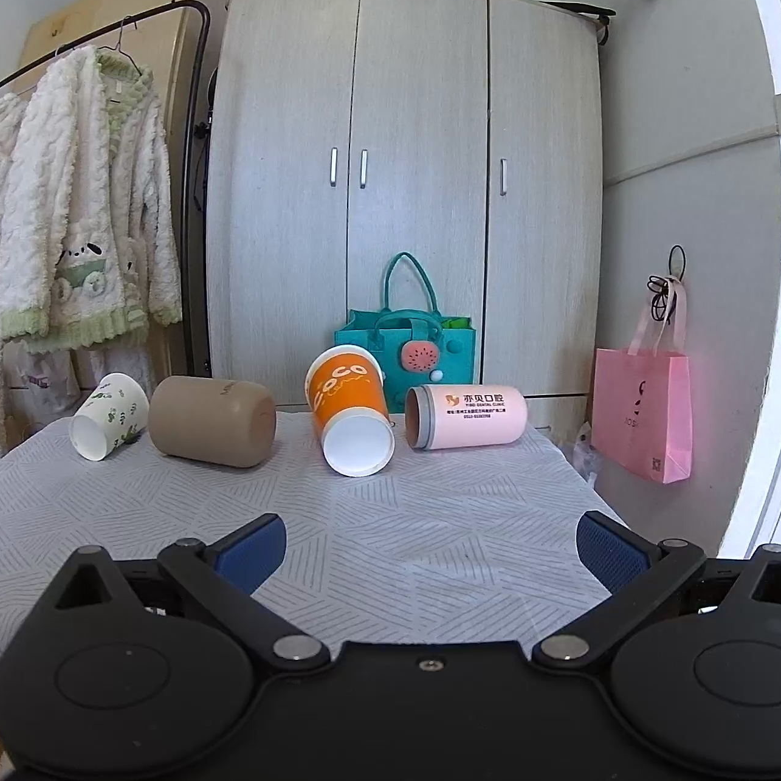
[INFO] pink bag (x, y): [643, 411]
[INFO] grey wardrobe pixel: [406, 192]
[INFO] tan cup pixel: [213, 421]
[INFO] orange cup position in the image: [350, 412]
